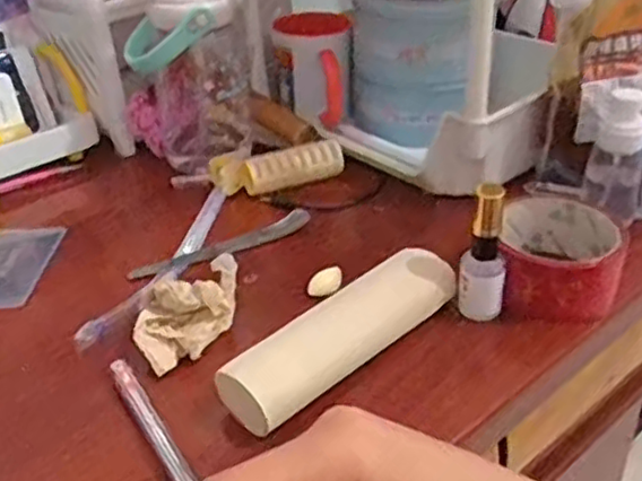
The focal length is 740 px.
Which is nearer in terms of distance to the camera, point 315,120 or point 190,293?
point 190,293

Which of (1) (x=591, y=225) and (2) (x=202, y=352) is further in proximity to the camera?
(1) (x=591, y=225)

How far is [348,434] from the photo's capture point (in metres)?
0.218

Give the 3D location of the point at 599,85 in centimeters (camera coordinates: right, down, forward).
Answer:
(21.5, -12.0, 56.8)

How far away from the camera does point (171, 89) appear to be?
25.38 inches

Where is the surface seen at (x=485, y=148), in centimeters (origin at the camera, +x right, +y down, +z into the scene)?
(12.8, -7.2, 57.3)

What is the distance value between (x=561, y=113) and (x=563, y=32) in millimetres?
63

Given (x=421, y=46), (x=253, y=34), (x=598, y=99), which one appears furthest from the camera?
(x=253, y=34)

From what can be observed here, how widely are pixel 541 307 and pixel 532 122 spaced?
0.180 metres

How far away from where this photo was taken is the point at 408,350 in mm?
488

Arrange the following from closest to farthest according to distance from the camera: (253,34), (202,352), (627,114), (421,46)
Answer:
(202,352)
(627,114)
(421,46)
(253,34)

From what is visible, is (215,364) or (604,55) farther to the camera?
(604,55)

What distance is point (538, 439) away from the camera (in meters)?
0.562

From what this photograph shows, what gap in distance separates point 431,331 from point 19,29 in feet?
1.700

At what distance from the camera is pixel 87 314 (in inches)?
31.25

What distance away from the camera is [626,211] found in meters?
0.573

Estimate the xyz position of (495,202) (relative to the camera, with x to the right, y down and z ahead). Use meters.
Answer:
(0.105, -0.023, 0.443)

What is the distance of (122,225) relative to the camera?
2.502 feet

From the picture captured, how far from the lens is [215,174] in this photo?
0.626 metres

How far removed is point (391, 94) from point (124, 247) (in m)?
0.322

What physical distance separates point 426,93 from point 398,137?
0.061 meters

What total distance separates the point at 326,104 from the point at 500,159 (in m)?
0.194

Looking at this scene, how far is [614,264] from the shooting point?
1.570ft
